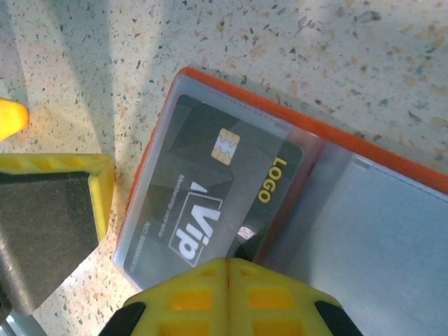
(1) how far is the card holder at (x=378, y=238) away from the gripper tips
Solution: around 4.8 cm
